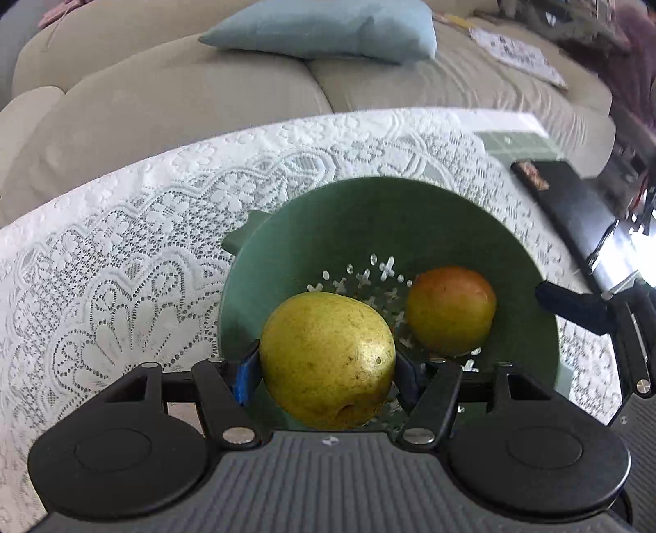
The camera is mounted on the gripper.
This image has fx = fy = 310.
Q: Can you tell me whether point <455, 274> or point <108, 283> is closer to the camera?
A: Point <455, 274>.
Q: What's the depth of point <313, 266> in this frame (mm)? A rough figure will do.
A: 225 mm.
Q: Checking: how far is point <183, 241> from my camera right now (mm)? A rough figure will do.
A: 267 mm.
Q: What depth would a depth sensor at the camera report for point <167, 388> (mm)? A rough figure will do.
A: 85 mm.
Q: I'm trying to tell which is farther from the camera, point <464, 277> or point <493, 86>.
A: Point <493, 86>.
